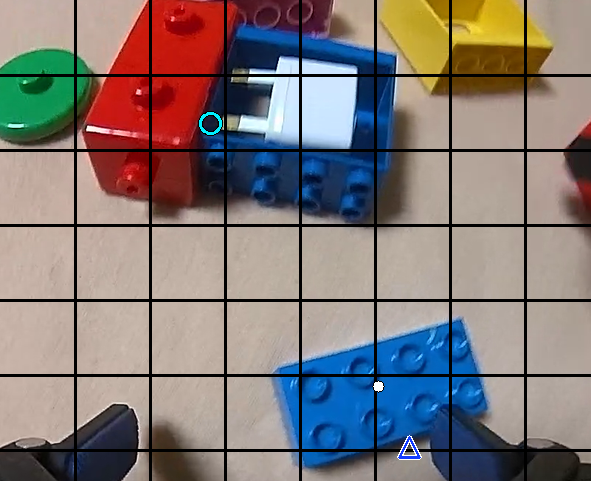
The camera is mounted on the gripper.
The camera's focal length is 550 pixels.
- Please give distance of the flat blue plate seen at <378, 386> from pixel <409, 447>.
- Just about 2.3 centimetres.
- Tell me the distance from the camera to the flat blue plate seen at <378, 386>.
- About 16.9 centimetres from the camera.
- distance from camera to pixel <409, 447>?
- It's roughly 16.8 centimetres from the lens.
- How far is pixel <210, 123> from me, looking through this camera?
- Depth: 18.0 centimetres.
